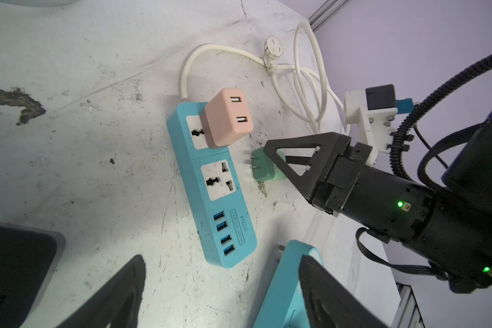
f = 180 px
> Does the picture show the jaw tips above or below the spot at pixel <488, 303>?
Above.
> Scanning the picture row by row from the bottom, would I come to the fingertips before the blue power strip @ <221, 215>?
Yes.
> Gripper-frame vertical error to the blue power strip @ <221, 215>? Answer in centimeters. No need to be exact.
Down 4 cm.
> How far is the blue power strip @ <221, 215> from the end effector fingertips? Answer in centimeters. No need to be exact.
Roughly 9 cm.
